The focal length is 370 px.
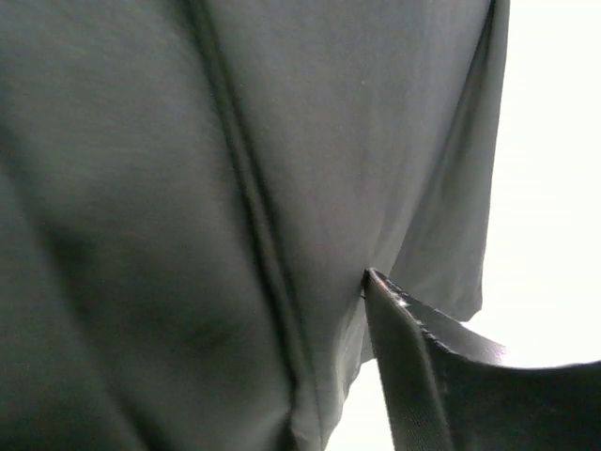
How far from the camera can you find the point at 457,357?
2.73 inches

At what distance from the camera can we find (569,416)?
0.039 metres

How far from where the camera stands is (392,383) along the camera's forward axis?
9.6cm

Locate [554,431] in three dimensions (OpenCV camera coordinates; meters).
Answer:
(0.029, 0.023, 0.041)

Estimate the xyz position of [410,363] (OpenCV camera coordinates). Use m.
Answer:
(0.025, 0.030, 0.082)

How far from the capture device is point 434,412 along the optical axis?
2.67 inches

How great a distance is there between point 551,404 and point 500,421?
0.013 metres

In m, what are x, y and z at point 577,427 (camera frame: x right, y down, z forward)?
(0.029, 0.021, 0.038)

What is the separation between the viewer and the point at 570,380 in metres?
0.039

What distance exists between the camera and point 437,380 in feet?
0.218

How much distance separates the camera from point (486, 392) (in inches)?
1.99

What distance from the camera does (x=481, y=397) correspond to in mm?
52

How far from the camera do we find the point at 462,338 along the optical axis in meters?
0.084
